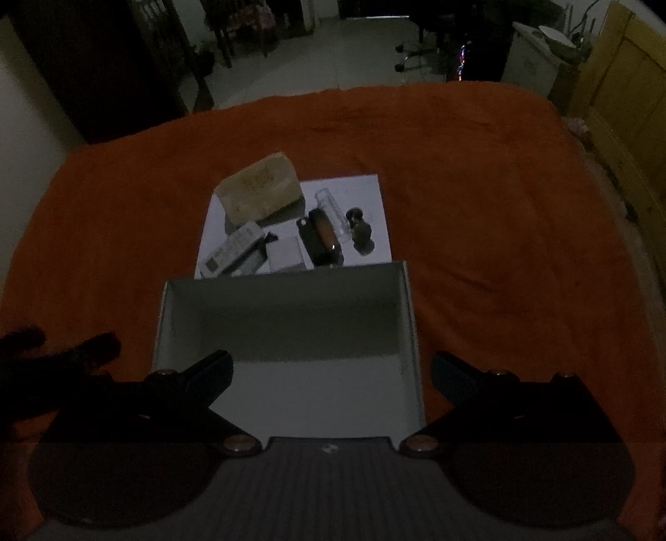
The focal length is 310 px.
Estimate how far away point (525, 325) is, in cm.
46.4
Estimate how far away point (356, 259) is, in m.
0.519
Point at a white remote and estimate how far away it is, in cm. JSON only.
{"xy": [231, 250], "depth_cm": 54.1}
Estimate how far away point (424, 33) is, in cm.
173.1
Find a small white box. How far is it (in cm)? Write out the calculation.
Location: (285, 254)
Opposite edges: (267, 259), (301, 252)
Size in pixels = sqrt((301 - 267)^2 + (259 - 252)^2) = 35 px
Real size: about 5.8 cm
Distance = focal length * real size / size in pixels = 310 * 5.8 / 35 = 51.4 cm
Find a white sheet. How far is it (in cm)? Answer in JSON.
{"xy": [375, 196], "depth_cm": 57.4}
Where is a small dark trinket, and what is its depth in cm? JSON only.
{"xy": [360, 227], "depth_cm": 51.1}
